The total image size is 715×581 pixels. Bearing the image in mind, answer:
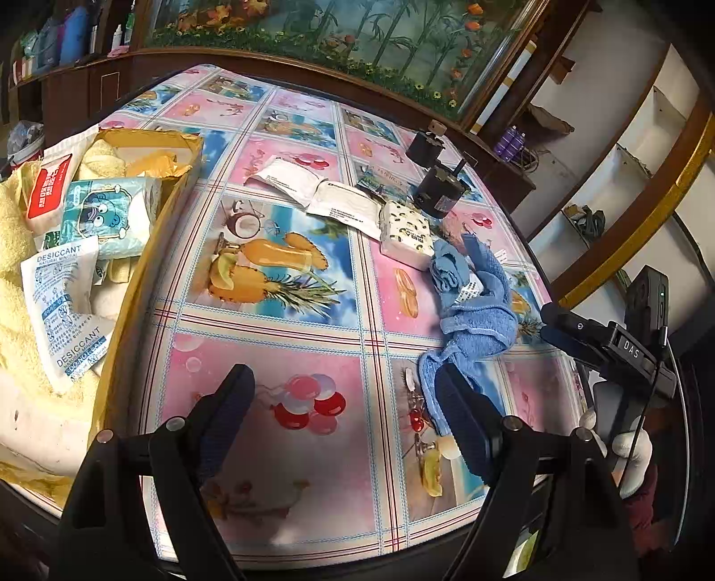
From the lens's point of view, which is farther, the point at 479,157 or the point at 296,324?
the point at 479,157

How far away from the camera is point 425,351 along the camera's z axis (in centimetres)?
21.8

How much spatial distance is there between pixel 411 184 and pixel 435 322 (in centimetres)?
25.6

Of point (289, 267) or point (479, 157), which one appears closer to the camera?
point (289, 267)

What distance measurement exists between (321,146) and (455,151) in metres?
0.401

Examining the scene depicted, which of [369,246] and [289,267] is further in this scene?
[369,246]

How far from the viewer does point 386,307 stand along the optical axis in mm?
230

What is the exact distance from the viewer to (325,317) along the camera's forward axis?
20.1 cm

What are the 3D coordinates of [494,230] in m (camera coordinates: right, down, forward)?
(0.260, -0.108, 0.416)

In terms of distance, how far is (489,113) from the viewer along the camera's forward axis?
1.260 m

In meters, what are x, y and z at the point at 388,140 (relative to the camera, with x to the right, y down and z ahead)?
(0.092, -0.316, 0.504)

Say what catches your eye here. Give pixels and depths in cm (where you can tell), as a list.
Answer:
- blue cartoon pack (107, 214)
- yellow box (138, 277): 11.1 cm
- desiccant packet (67, 308)

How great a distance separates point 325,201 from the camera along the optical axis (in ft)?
0.887

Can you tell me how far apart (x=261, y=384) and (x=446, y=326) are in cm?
14.9

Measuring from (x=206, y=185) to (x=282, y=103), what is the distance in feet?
1.111

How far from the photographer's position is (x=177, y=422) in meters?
0.068

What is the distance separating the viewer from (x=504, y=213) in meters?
0.495

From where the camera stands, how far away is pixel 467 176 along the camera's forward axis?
1.682 feet
